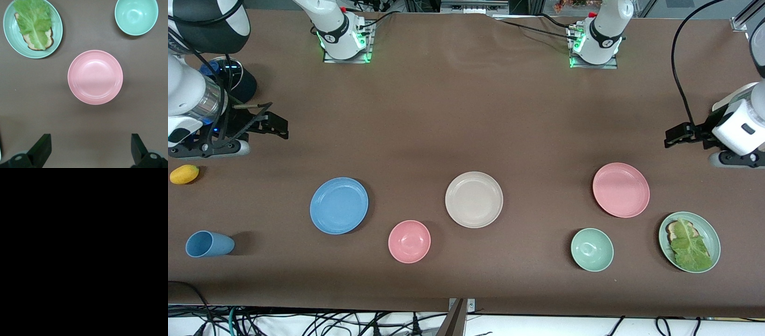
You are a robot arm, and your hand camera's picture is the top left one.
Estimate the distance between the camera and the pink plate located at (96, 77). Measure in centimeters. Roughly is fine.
51 cm.

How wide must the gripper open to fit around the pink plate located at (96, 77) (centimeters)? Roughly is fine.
20 cm.

